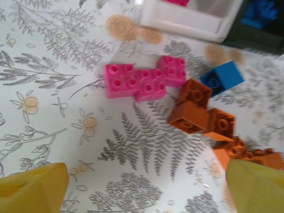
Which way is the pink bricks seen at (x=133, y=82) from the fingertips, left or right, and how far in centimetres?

1.3 cm left.

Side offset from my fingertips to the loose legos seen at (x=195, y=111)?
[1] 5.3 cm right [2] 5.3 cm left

1

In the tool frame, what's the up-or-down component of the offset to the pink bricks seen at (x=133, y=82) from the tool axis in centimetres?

1.6 cm up.

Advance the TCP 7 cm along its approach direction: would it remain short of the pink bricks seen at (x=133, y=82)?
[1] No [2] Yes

2

